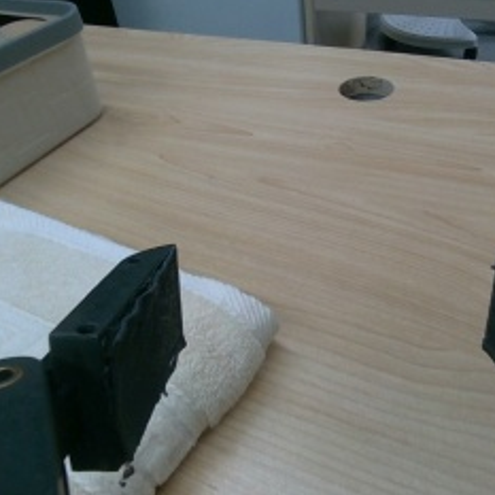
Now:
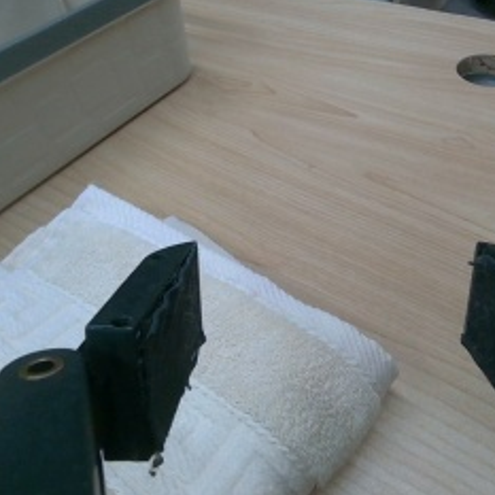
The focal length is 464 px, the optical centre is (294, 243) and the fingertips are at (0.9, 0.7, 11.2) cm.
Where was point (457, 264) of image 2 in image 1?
[338, 240]
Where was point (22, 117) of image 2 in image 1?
out of view
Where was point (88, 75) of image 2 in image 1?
out of view
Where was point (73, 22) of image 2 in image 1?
out of view
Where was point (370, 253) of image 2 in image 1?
[262, 241]
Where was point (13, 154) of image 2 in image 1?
out of view
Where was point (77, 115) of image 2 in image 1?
out of view
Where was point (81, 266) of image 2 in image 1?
out of view
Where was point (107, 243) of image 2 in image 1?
[12, 245]
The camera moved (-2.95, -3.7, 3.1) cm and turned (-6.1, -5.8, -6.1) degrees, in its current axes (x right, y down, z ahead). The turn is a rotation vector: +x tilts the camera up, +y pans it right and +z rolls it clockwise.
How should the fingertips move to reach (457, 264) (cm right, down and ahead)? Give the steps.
In image 1: (338, 240)
Lens distortion: small
Without the rotation = (338, 240) rotated by (6.1, 5.8, 6.1) degrees = (389, 197)
Disparity in x = 389 − 457 = -68 px
Pixels from centre = 389 − 294 = 95 px
Depth = (focal length × move right − pixels from centre × move ahead) / disparity = (464 × (-2.95) − 95 × 3.1) / (-68) = (-1368.8 − 294.5) / (-68) = -1663.3 / (-68) = 24.5 cm
Right of the camera = (x − centre x) × depth / focal length = (457 − 294) × 24.5 / 464 = 8.6 cm
Down from the camera = (y − centre y) × depth / focal length = (264 − 243) × 24.5 / 464 = 1.1 cm
Offset = (right, down, depth) − fingertips = (8.6, 1.1, 24.5) − (0.9, 0.7, 11.2) = (7.7, 0.4, 13.3) cm
Between the fingers? no
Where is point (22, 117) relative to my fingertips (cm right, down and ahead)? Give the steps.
In image 1: out of view, so can't triangulate
Depth ≈ 27.2 cm
Right of the camera ≈ -16.1 cm
Down from the camera ≈ -7.5 cm
Offset = (right, down, depth) − fingertips = (-16.1, -7.5, 27.2) − (0.9, 0.7, 11.2) = (-17.0, -8.2, 16.0) cm
Between the fingers? no
